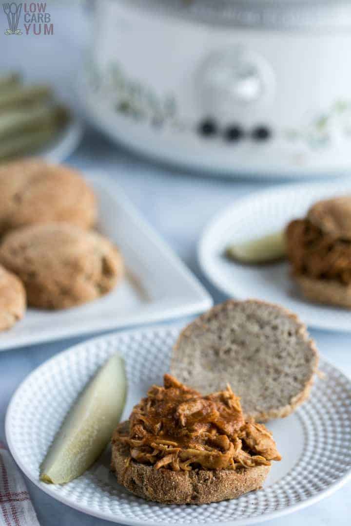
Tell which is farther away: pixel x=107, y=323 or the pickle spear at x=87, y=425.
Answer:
Pixel x=107, y=323.
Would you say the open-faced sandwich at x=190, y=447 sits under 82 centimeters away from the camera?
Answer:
Yep.
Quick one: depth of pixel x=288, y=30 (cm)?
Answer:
84 centimeters.
